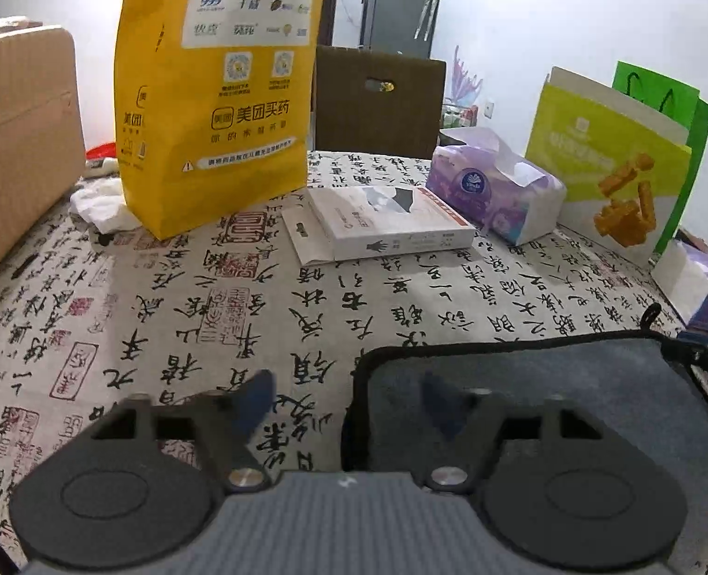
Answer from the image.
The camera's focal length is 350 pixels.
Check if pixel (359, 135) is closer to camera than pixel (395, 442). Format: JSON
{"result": false}
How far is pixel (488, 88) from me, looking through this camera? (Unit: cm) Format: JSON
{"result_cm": 158.2}
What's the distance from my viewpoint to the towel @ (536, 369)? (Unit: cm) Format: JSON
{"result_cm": 18.6}
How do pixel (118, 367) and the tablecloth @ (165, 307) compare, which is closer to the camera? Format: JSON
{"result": "pixel (118, 367)"}
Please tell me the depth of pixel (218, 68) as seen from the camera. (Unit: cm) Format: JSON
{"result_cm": 19.8}
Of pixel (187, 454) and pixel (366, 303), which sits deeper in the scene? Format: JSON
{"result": "pixel (366, 303)"}
